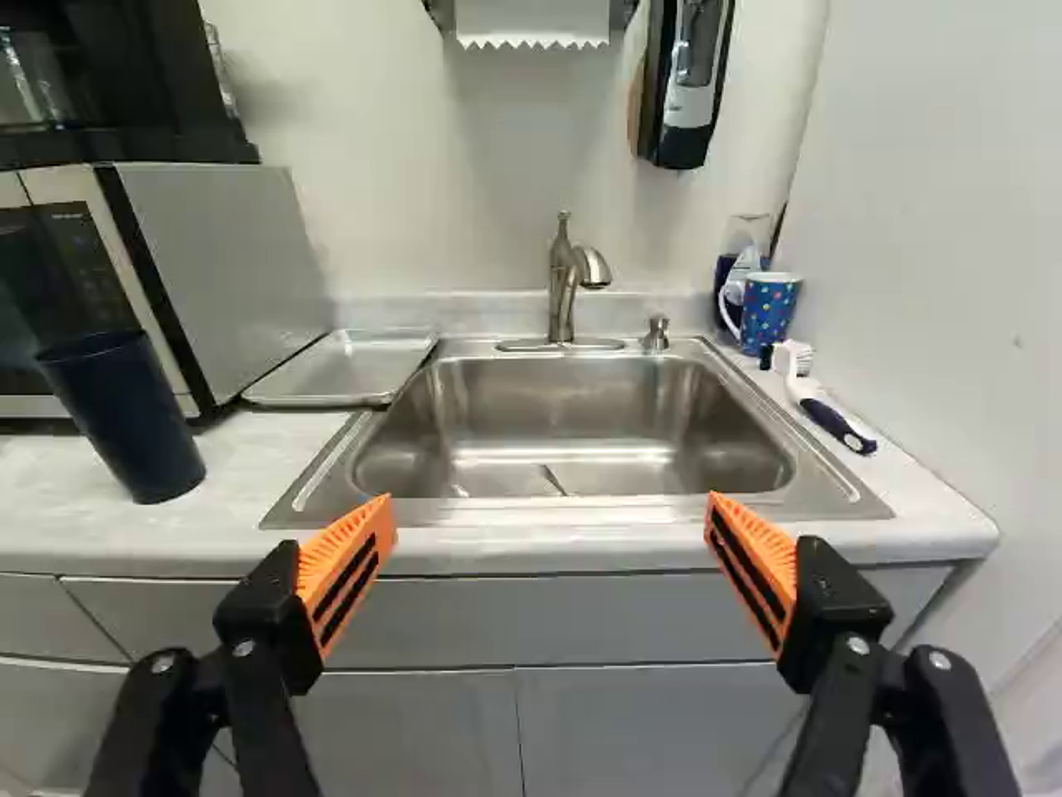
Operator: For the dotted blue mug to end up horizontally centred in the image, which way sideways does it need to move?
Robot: Left.
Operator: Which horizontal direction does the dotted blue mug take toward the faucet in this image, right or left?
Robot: Left.
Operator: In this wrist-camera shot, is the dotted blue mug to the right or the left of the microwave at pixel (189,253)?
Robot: Right.
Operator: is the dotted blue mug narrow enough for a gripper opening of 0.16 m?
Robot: Yes.
